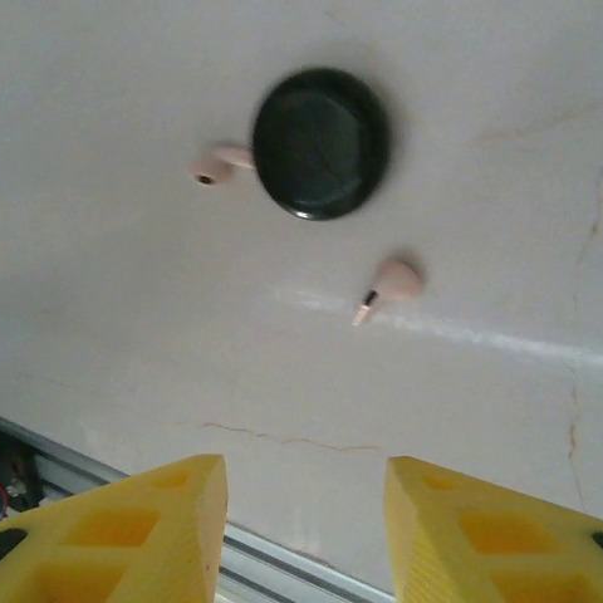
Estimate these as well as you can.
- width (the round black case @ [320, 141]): 1.9 inches
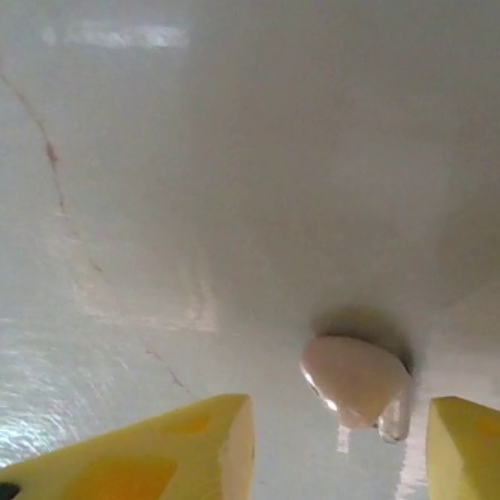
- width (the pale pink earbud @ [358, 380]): 0.6 inches
